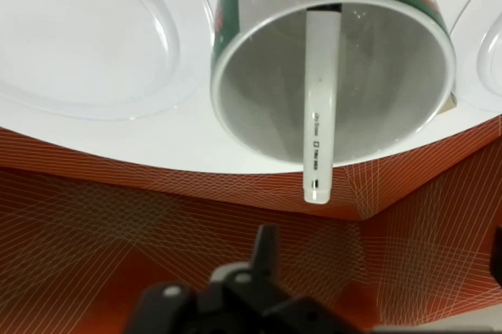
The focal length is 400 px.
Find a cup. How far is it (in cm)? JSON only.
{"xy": [394, 79], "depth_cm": 24.1}
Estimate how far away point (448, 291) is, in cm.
104.3
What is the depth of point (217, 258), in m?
1.069
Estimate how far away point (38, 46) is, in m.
0.250
